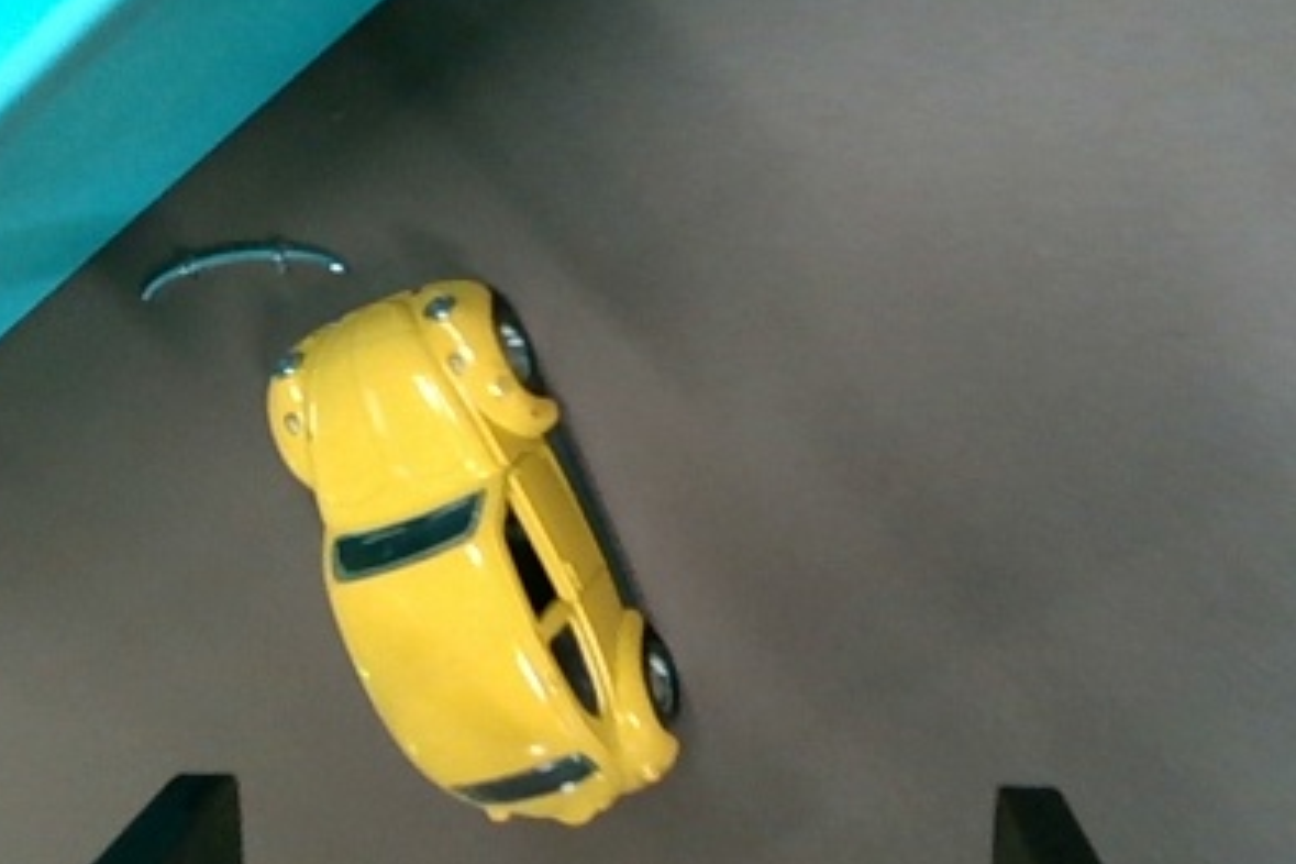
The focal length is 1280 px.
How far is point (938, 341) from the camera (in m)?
0.23
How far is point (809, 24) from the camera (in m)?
0.22
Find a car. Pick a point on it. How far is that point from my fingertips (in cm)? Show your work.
Where the fingertips would meet: at (619, 856), depth: about 16.4 cm
Car: at (476, 558), depth: about 21.4 cm
Forward = object depth - fingertip depth = 21.4 - 16.4 = 5.0 cm
Right of the fingertips: about -2.7 cm
Down from the fingertips: about -3.1 cm
Straight-line distance = sqrt(forward^2 + right^2 + down^2) = sqrt(5.0^2 + (-2.7)^2 + (-3.1)^2) = 6.5 cm
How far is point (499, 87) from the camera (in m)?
0.23
